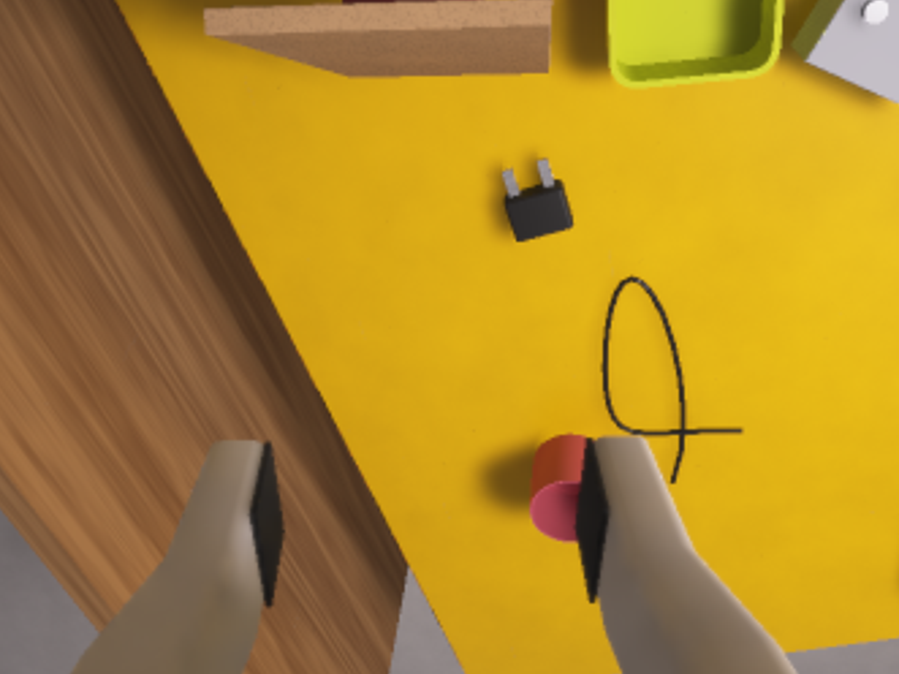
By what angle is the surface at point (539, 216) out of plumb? Roughly 90°.
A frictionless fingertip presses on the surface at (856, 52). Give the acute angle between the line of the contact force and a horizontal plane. Roughly 90°.
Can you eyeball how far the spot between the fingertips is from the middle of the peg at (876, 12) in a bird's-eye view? Roughly 18.0cm.
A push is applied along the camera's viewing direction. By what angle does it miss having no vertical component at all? Roughly 57°.
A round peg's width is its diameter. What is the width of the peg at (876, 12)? Roughly 1.1cm.
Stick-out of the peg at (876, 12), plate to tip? Roughly 0.6cm.
